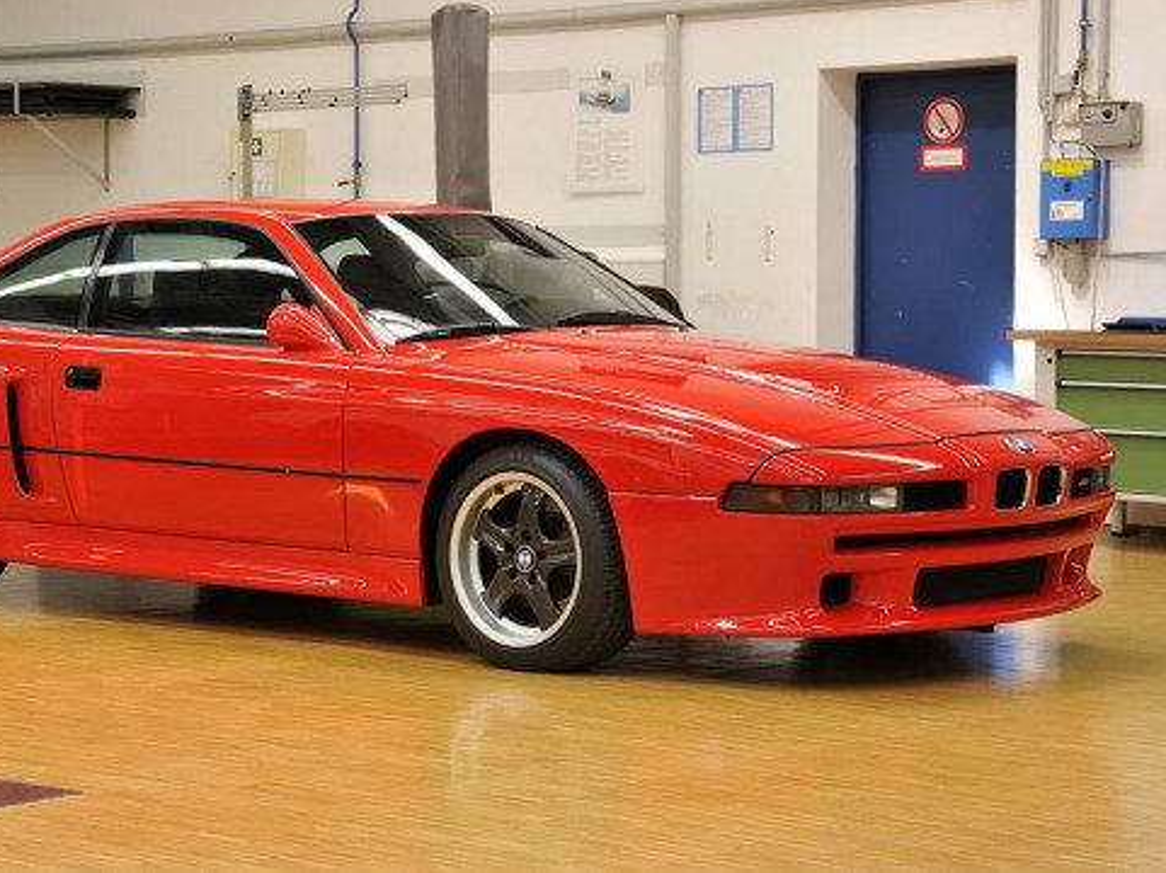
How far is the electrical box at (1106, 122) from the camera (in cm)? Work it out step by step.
Opposite edges: (1076, 124), (1143, 124)
Actual size ~ 29.6 cm
Apparent size = 1143 - 1076 = 67 px
Focal length ~ 2570 px
Depth = focal length * actual size / apparent size = 2570 * 29.6 / 67 = 1135.4 cm
